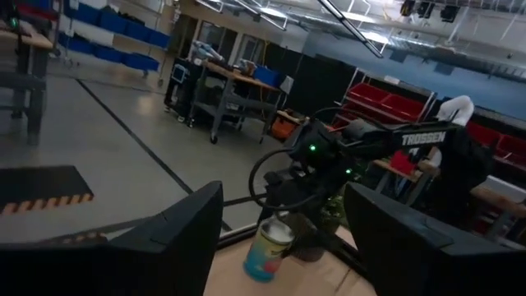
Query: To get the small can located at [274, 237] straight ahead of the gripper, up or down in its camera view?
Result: down
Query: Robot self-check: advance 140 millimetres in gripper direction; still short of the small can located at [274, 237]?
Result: yes
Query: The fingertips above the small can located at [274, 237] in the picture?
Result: yes
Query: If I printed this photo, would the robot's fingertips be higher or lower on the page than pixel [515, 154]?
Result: lower
